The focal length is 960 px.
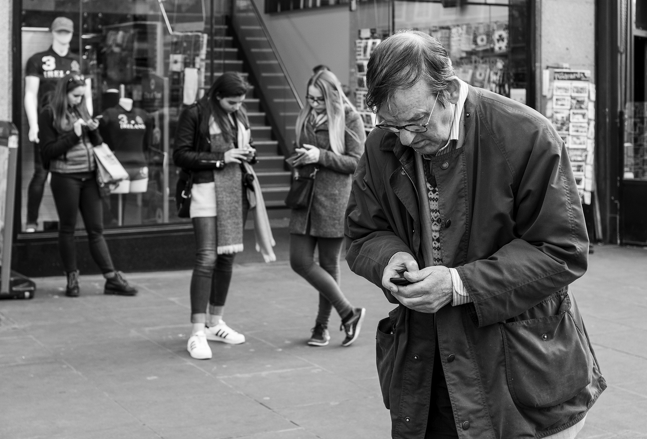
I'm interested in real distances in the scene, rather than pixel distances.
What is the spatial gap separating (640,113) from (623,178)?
2.58 ft

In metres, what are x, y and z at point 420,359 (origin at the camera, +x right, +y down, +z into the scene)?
(0.26, 0.37, 2.54)

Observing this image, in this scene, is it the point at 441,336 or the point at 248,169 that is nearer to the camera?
the point at 441,336

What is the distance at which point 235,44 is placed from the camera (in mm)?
14483

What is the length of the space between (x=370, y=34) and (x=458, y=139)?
360 inches

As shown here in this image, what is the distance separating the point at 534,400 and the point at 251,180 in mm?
4225

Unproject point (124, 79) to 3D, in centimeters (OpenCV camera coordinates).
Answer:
(-198, -139, 949)

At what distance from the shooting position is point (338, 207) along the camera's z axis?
636 centimetres

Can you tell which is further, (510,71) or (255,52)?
(255,52)

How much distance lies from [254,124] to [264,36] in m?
1.35

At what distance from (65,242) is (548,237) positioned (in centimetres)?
642

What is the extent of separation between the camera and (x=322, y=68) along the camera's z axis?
6.58 m

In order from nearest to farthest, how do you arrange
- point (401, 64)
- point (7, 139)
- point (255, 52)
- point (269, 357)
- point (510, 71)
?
1. point (401, 64)
2. point (269, 357)
3. point (7, 139)
4. point (510, 71)
5. point (255, 52)

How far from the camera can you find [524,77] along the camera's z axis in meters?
11.5

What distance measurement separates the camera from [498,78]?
11706mm

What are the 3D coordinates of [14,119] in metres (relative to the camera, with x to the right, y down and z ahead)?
(-2.82, -0.91, 8.70)

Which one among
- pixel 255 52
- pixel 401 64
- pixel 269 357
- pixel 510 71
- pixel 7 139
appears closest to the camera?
pixel 401 64

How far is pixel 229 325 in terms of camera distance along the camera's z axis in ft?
23.5

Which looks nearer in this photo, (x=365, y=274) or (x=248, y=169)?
(x=365, y=274)

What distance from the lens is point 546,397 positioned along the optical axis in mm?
2431

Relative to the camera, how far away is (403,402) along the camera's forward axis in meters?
2.56

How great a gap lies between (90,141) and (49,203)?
113 centimetres

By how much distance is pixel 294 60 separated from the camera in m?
14.1
